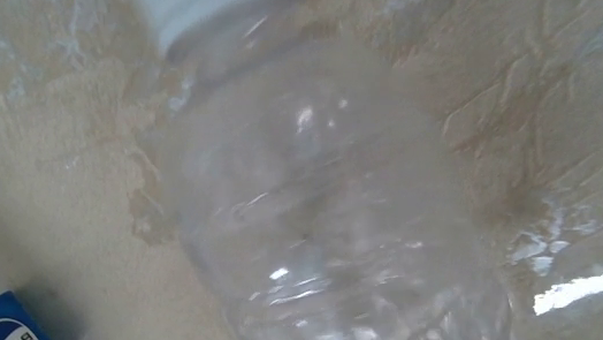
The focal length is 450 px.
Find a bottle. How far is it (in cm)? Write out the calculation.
Position in the image: (329, 233)
Endpoints: (196, 264), (450, 161)
Apparent span = sqrt((450 - 196)^2 + (264 - 161)^2) = 274 px
Actual span: about 9.2 cm
Depth = focal length * actual span / apparent span = 450 * 9.2 / 274 = 15.1 cm
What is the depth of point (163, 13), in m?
0.136
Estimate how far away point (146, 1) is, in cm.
13.6
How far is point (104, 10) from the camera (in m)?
0.141
